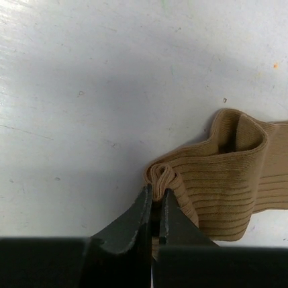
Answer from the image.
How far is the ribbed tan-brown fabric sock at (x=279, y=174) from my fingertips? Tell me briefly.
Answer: About 117 mm straight-line.
